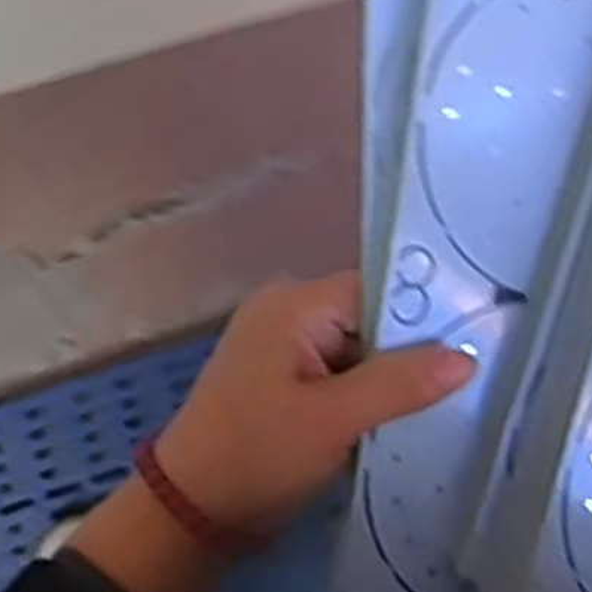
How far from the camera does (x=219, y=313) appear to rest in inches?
54.34

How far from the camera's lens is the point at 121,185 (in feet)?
4.666

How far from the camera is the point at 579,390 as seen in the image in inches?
15.92

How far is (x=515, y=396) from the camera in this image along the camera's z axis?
423 millimetres

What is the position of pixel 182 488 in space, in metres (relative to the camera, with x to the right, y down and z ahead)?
(-0.037, 0.063, 0.392)

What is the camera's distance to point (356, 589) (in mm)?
431

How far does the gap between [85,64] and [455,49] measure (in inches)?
25.98

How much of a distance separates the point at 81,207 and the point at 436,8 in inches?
41.78

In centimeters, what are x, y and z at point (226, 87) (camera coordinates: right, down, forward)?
(-8.3, -25.1, 139.7)

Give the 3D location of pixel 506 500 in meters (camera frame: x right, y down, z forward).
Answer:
(0.074, 0.071, 0.415)

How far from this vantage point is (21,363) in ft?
4.550

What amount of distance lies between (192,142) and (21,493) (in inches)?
17.72

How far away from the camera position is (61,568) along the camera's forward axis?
0.390 meters

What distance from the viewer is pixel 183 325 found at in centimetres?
138.0

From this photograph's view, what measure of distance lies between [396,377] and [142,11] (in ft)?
2.198

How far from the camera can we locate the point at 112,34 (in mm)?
998
